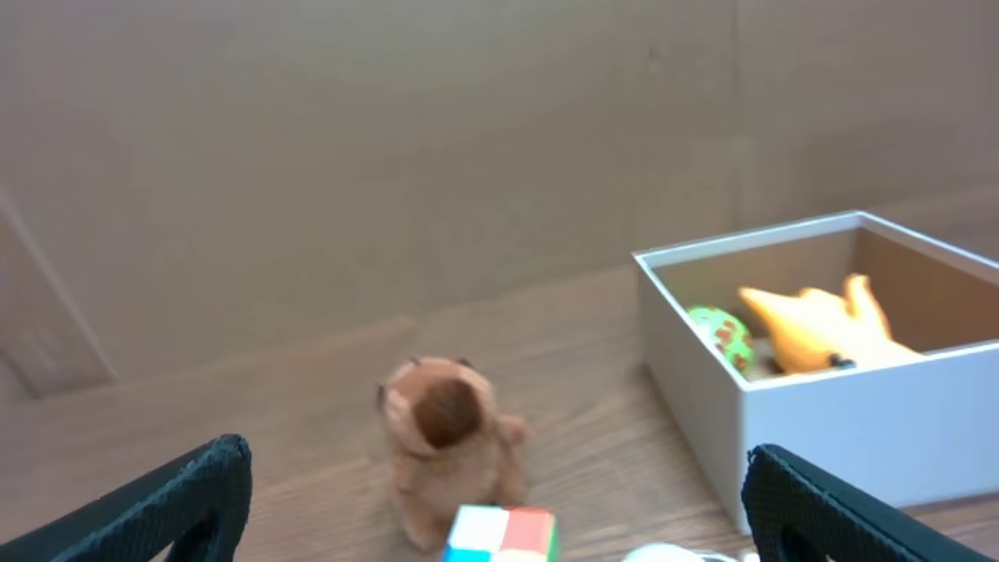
**If the arm must stay on the far side of the brown plush animal from the yellow toy, which side of the brown plush animal should it be on, left or right?**
Left.

**Should I tell a person facing the camera to turn to their right from the yellow toy to find the brown plush animal?**
Yes.

